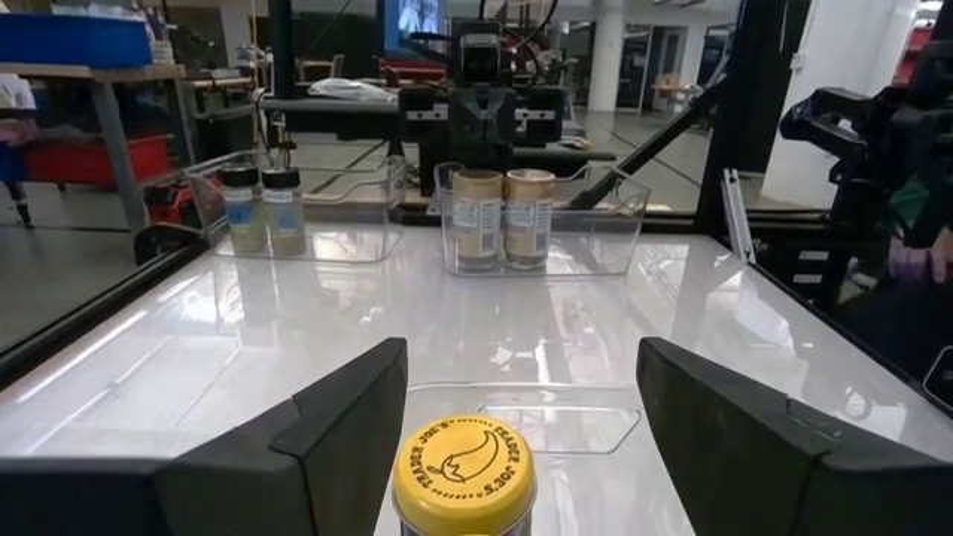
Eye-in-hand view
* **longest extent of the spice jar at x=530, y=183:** 119mm
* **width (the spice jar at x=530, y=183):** 56mm
